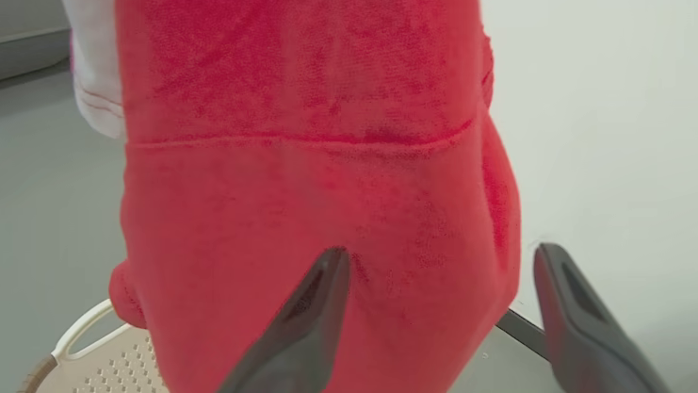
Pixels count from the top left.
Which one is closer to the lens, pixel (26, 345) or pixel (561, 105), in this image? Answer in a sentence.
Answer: It's pixel (561, 105).
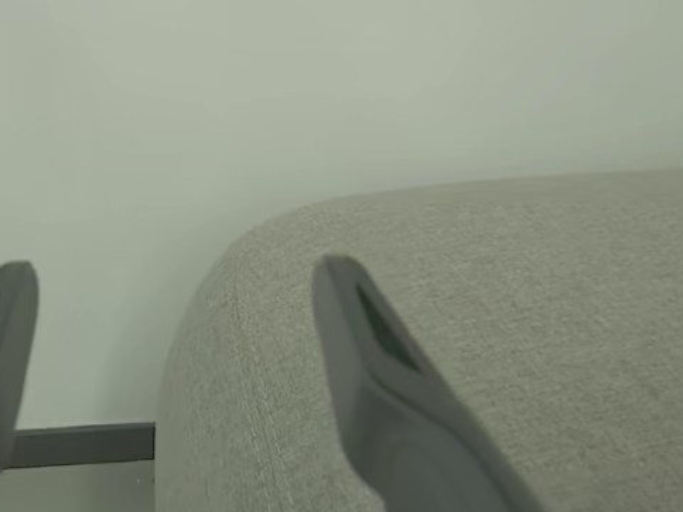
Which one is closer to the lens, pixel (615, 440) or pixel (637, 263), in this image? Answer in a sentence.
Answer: It's pixel (615, 440).
